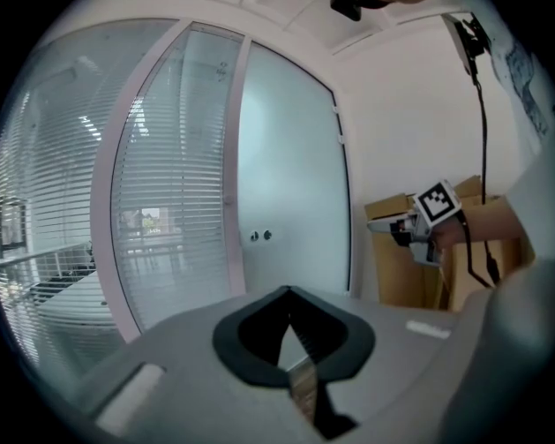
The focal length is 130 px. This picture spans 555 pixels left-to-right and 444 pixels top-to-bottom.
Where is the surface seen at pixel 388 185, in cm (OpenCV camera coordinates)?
(84.9, -27.8, 81.4)

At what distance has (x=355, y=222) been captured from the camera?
0.941 m

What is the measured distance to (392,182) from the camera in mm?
788

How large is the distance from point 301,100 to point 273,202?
744 millimetres

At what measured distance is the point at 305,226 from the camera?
2.243 feet

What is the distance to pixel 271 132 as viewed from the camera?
22.19 inches

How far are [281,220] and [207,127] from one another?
478 mm

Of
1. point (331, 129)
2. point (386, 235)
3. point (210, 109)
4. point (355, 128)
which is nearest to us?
point (210, 109)

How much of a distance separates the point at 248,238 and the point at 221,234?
4.39 inches

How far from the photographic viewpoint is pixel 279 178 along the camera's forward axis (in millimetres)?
592

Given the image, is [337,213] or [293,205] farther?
[337,213]

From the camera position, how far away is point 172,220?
0.355 m

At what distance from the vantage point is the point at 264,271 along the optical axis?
55.0 cm

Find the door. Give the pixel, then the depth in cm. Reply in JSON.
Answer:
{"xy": [290, 174], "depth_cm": 62.9}

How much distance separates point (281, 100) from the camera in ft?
1.953

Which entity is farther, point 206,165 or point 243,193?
point 243,193

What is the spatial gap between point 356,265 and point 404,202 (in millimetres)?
606

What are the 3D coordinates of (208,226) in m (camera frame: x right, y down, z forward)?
(-0.230, 0.015, 0.417)
